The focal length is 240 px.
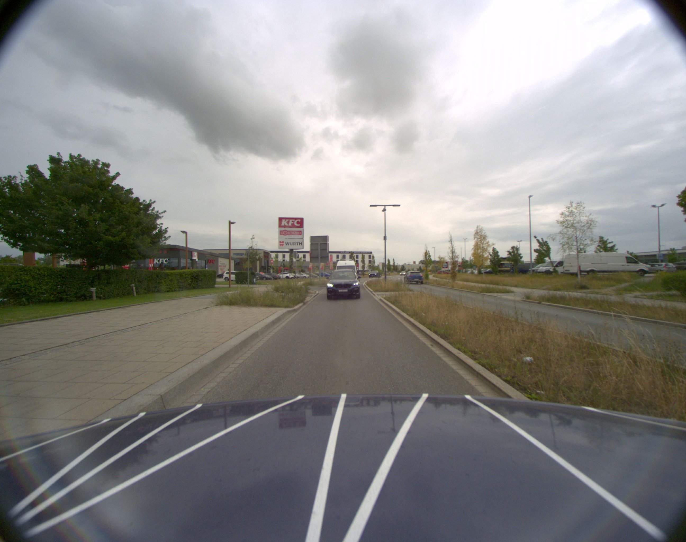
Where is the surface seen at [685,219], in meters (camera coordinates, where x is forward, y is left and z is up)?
(6.95, -9.85, 1.57)

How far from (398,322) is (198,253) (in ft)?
189

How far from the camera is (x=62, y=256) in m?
9.39

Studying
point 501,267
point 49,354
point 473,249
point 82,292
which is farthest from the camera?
point 501,267

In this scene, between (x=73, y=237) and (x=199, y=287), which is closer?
(x=73, y=237)

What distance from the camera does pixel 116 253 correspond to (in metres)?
10.5

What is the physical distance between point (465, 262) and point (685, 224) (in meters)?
64.4

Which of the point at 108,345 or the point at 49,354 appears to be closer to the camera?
the point at 49,354

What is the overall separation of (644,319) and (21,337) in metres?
16.7

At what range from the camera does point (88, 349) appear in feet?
15.0

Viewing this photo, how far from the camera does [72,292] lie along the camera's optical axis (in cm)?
982

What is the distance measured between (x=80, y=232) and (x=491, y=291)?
21.7m

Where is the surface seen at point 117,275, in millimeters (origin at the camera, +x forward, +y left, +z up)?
(11592, 10930, -100)

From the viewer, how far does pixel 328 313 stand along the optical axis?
9.63 m

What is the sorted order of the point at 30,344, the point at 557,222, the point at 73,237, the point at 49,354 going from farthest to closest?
the point at 557,222, the point at 73,237, the point at 30,344, the point at 49,354

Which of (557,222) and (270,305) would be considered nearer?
(270,305)

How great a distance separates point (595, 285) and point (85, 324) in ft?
91.1

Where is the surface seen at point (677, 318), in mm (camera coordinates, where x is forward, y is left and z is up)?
(7076, -9772, -1317)

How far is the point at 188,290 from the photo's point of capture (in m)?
17.1

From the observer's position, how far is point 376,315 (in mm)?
8821

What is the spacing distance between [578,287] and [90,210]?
28548mm

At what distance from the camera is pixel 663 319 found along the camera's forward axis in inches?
285

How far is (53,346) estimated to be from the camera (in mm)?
4756
